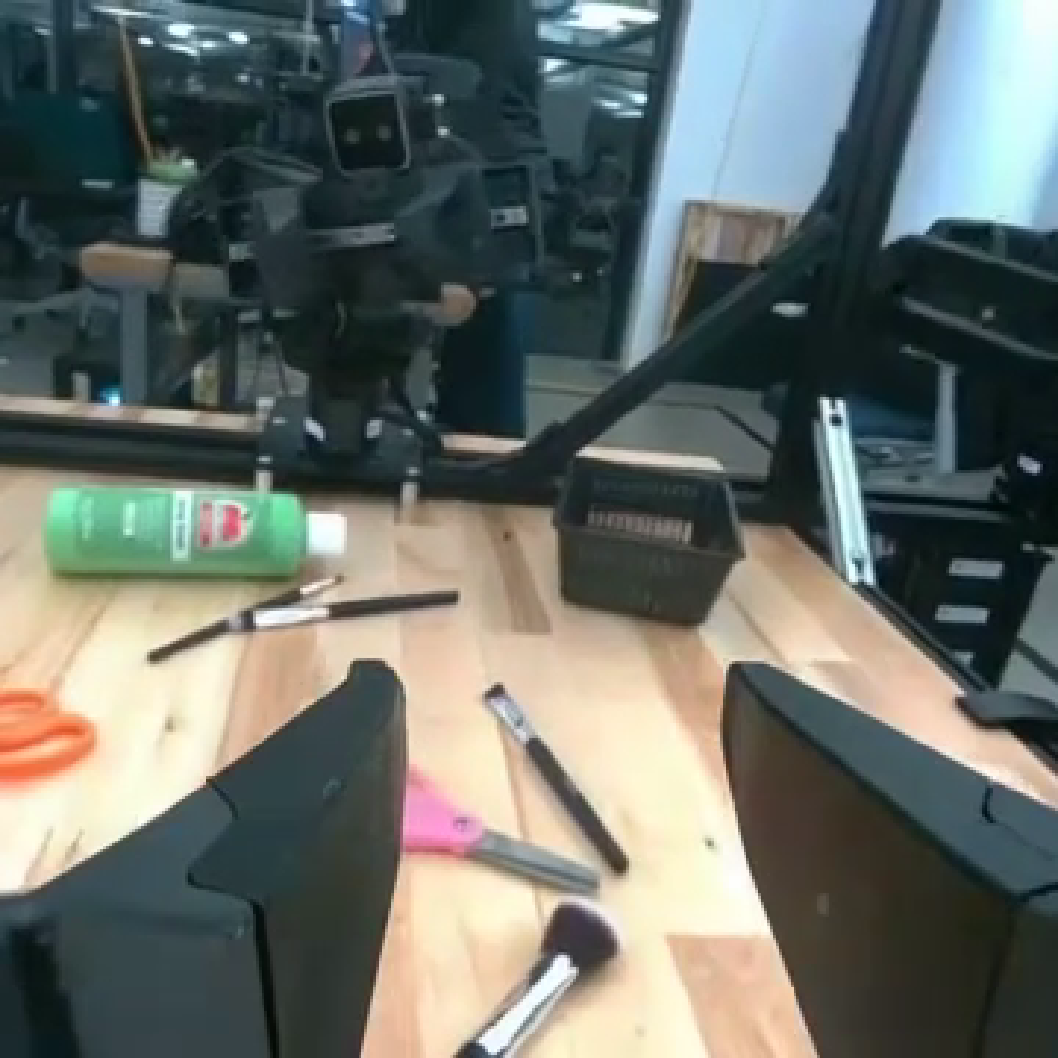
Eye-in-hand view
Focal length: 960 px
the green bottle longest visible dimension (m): 0.163
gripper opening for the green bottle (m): 0.046
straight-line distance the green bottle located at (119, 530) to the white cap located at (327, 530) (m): 0.115
